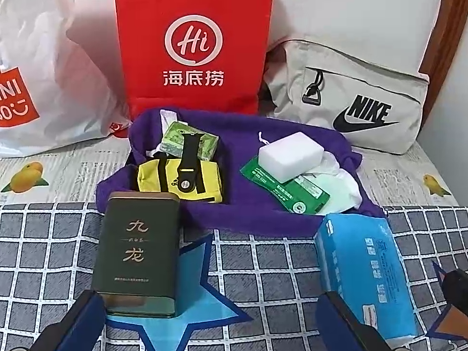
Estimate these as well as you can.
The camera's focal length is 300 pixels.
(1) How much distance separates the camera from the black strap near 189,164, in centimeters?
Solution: Approx. 38.9 centimeters.
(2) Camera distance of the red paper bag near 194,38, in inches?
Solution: Approx. 15.0 inches.
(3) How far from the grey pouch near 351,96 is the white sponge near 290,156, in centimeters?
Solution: Approx. 20.0 centimeters.
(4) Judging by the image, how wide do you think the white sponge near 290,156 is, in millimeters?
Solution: Approx. 56 millimeters.
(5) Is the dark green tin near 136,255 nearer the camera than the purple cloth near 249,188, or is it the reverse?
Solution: The dark green tin.
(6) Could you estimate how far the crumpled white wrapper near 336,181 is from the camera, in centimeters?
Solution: Approx. 36.9 centimeters.
